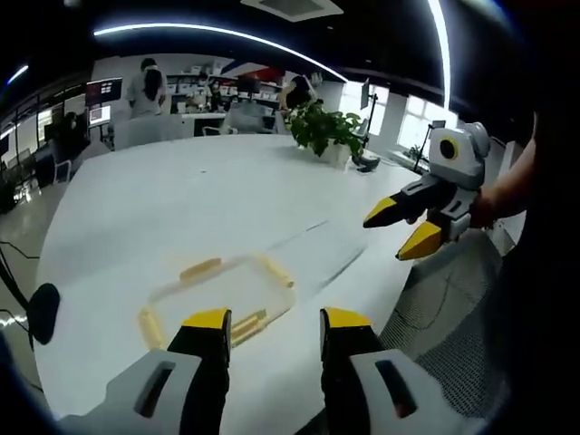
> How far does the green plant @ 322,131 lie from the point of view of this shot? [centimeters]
76.5 cm
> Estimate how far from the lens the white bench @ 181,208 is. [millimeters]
366 mm
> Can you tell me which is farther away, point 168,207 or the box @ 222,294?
Point 168,207
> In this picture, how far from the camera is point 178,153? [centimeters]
69.1 cm
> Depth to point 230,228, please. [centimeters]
34.3 cm
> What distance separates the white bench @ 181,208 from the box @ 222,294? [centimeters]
23.0 cm
